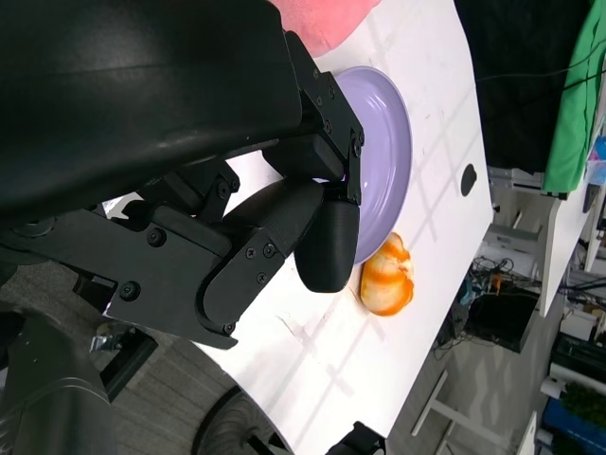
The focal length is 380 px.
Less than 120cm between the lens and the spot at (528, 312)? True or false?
False.
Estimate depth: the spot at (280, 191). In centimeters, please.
~12.4cm.
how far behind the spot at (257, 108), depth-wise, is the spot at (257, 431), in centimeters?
~141.6cm.
